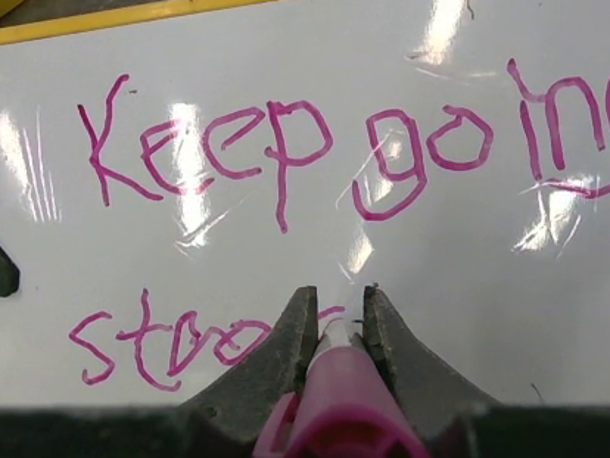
Estimate how far from the lens point <339, 305> is. (Unit: cm) Return JSON.
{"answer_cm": 21.4}
Estimate how far from the lens point <279, 442> is. (Unit: cm) Return JSON.
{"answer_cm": 6.3}
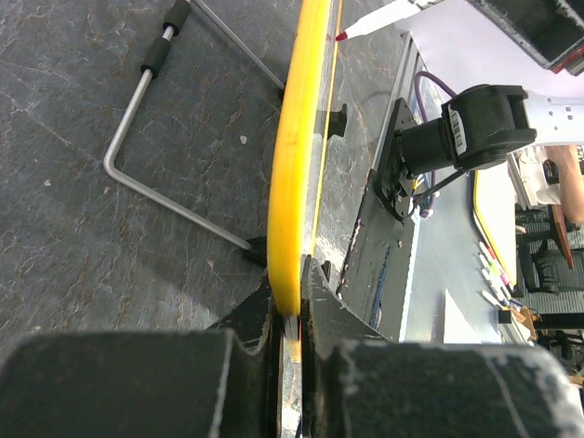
Estimate how far from the lens point <451, 111> is. (Unit: cm) Return JSON.
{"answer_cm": 41.4}
Estimate how far from the lens point <363, 263> is. (Unit: cm) Return JSON.
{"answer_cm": 36.9}
